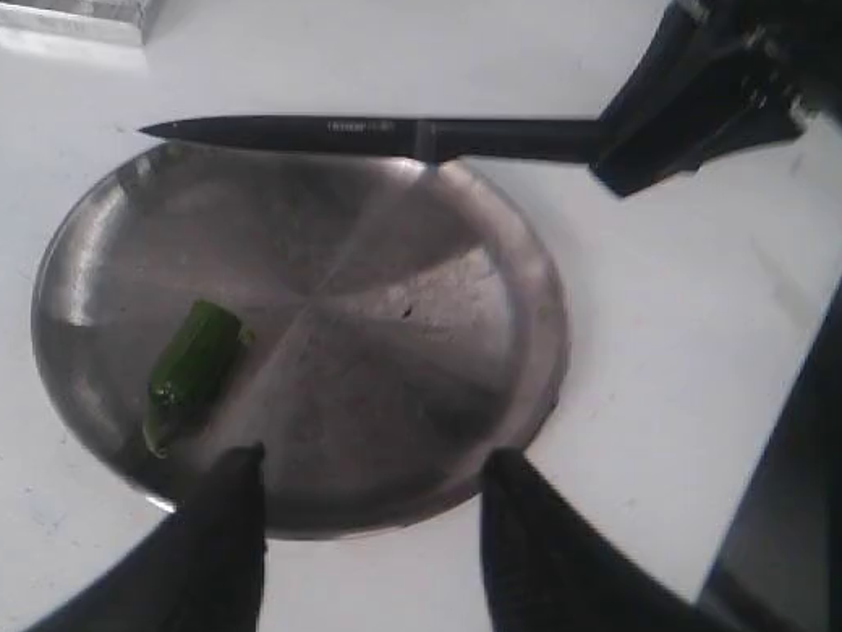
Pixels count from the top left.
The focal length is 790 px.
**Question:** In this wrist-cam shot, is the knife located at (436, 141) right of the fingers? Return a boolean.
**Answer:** True

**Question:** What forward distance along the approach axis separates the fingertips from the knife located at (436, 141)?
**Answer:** It's 18.7 cm.

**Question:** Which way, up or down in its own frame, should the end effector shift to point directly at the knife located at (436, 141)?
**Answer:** It's up in the gripper's frame.

